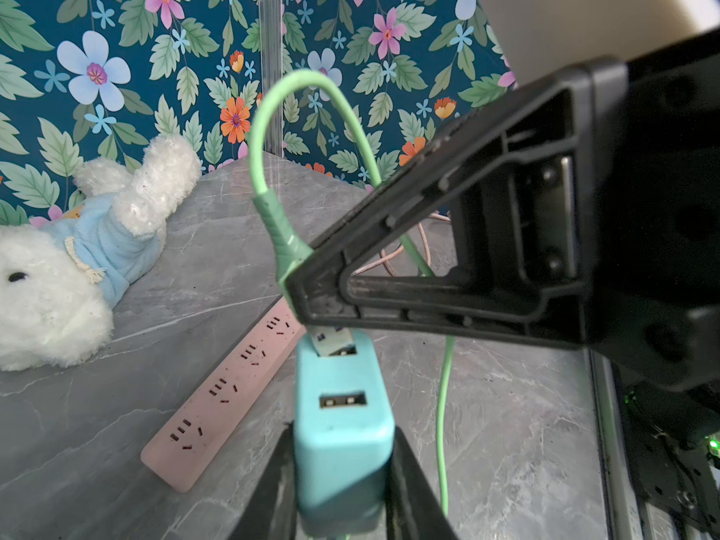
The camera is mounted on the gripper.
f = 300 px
The nearer to the camera, of the spot at pixel (239,255) and the spot at pixel (231,470), is the spot at pixel (231,470).
Between the spot at pixel (170,503) and the spot at pixel (479,42), the one closer to the camera is the spot at pixel (170,503).
Given the spot at pixel (149,349) and the spot at pixel (89,326), the farther one from the lens is the spot at pixel (149,349).
Measured in 3D, the distance from the spot at pixel (170,503) to the spot at pixel (231,470) is 47 mm.
Measured from the camera, the spot at pixel (569,510) is 281 mm away.
In the real scene, the spot at pixel (569,510) and the spot at pixel (89,326) are separated by 468 mm, point to point.
The real-world distance between the spot at pixel (239,255) and the spot at pixel (149,349) is approximately 173 mm.
